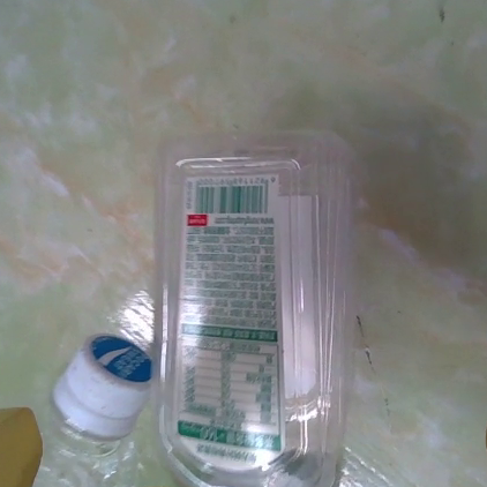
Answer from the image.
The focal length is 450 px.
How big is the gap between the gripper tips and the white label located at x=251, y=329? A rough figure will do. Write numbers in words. three centimetres
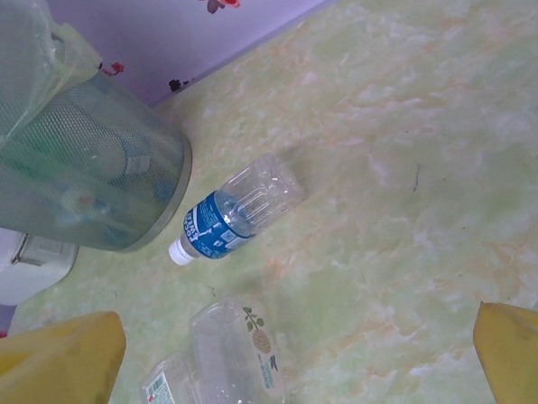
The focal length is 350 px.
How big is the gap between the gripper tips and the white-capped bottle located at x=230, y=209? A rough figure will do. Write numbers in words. twenty-seven centimetres
